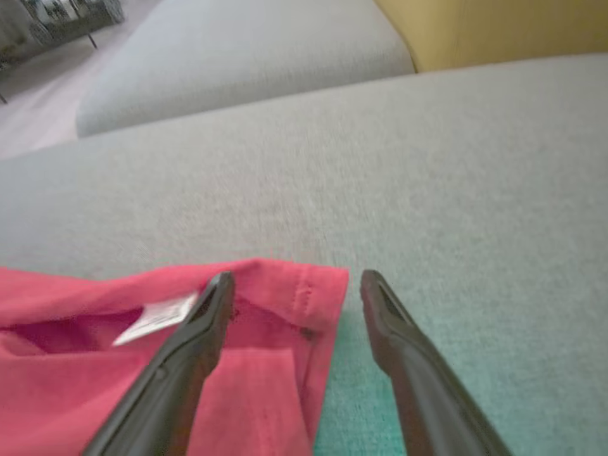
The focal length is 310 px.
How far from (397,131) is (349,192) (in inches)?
3.04

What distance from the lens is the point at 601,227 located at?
0.537 ft

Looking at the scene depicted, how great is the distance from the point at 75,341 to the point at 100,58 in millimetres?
2382

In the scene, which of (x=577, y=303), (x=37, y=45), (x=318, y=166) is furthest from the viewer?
(x=37, y=45)

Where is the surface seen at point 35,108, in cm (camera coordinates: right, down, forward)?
(-135.5, -60.6, 152.7)

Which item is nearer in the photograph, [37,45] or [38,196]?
[38,196]

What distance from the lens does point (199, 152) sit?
0.26 metres

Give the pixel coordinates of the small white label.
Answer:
(157, 316)

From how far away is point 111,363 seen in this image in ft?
0.41

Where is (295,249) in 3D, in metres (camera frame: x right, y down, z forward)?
(-0.005, 0.012, 0.174)

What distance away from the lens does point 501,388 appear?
120mm

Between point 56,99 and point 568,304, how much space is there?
2.11 metres

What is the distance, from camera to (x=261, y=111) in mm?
296

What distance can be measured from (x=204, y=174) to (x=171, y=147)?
0.06 meters

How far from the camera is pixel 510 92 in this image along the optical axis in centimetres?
26.5

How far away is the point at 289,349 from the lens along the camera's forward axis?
129mm

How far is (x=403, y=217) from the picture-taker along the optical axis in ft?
0.59

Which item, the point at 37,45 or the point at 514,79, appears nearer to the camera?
the point at 514,79
